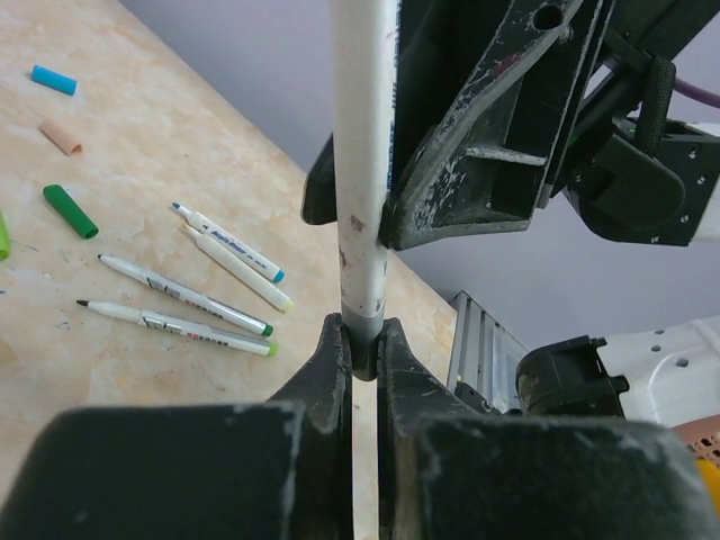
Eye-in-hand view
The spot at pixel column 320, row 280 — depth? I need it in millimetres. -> about 447 millimetres
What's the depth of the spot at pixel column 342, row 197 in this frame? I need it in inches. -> about 3.8 inches
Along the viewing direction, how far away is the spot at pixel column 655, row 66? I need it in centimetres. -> about 19.7 centimetres
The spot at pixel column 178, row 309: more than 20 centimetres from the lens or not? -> yes
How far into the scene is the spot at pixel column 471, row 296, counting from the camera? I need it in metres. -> about 0.672 metres
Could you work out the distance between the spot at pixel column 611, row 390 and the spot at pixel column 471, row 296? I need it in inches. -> about 14.6 inches
